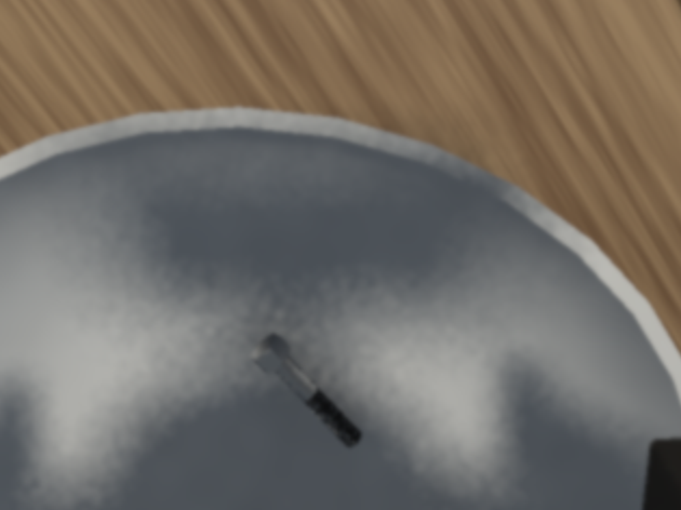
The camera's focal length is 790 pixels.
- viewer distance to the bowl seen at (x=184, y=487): 20.1cm
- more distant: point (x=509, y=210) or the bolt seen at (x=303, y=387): the bolt seen at (x=303, y=387)
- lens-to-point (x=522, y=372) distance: 17.5cm
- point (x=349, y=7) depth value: 16.0cm
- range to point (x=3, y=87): 16.5cm
